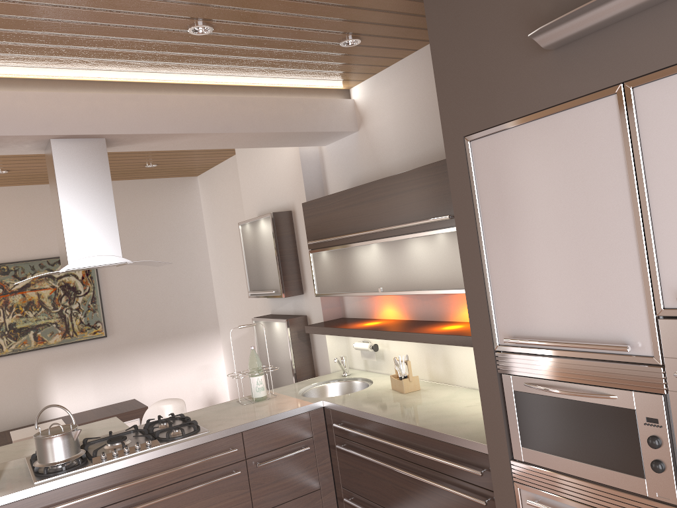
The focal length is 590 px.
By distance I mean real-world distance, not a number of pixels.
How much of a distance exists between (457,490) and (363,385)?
1330mm

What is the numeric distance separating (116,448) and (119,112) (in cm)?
164

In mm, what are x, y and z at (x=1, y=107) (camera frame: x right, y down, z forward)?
(-1494, -649, 2600)

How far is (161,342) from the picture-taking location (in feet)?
19.0

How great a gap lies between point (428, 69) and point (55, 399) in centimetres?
436

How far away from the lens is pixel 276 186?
430 centimetres

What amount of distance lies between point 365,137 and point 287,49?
907 mm

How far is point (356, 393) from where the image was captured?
10.8 feet

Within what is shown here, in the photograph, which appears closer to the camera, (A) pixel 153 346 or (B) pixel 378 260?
(B) pixel 378 260

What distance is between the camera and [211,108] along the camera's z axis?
10.2 ft

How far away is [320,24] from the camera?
2.55m

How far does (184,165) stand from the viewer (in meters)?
5.40

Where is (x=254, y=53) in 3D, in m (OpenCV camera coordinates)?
(-0.40, -0.95, 2.79)

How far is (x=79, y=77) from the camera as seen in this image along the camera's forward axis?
277 centimetres

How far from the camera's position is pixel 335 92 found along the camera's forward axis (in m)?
3.59

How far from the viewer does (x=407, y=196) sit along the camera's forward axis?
2815mm

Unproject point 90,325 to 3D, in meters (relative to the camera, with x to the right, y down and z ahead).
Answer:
(-2.30, 0.67, 5.44)

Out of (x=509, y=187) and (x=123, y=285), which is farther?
(x=123, y=285)

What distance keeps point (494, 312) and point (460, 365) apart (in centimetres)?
112

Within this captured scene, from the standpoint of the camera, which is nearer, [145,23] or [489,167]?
[489,167]

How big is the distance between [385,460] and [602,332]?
4.71 ft

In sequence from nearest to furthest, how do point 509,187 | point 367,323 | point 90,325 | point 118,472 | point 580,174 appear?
point 580,174
point 509,187
point 118,472
point 367,323
point 90,325

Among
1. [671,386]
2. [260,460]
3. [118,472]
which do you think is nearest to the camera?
[671,386]
